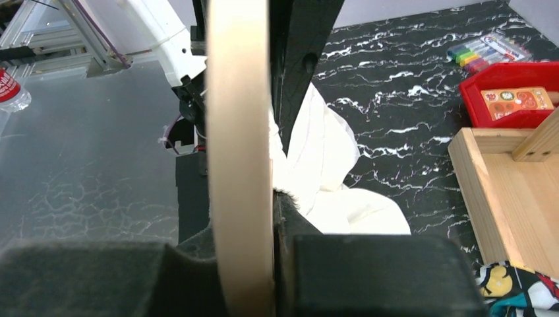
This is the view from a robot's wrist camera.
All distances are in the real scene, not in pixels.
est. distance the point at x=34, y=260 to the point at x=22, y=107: 83.0 cm
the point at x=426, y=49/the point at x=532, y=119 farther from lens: the point at x=426, y=49
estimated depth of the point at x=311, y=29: 12.4 cm
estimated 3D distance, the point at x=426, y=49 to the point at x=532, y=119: 28.7 cm
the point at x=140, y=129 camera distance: 57.8 cm
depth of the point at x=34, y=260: 3.2 cm
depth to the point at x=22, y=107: 63.7 cm
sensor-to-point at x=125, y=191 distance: 49.9 cm
